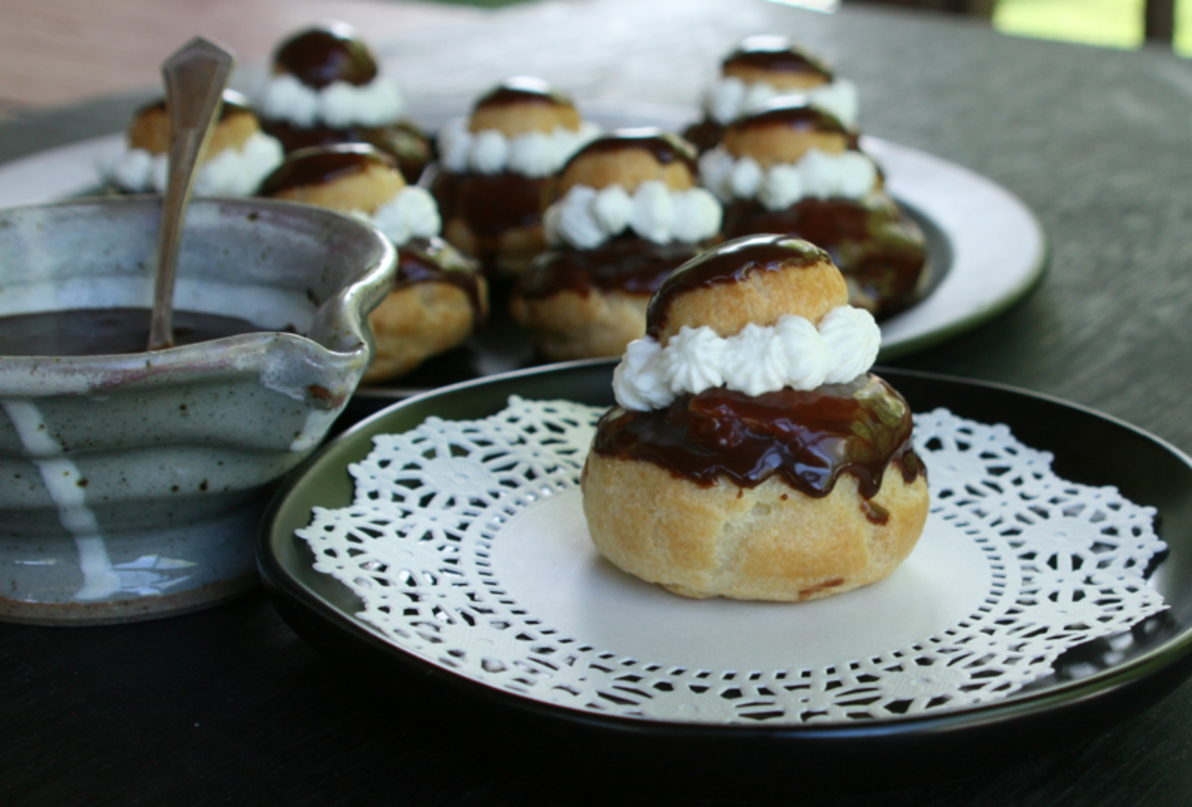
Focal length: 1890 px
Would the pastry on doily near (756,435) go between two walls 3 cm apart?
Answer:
No.
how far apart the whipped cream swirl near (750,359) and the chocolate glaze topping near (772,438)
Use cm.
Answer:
About 1.5 cm.
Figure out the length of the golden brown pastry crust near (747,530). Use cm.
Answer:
About 5.9 cm.
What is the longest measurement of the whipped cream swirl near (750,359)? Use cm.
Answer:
About 4.9 cm.
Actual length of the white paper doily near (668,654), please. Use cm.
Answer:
About 15.0 cm.
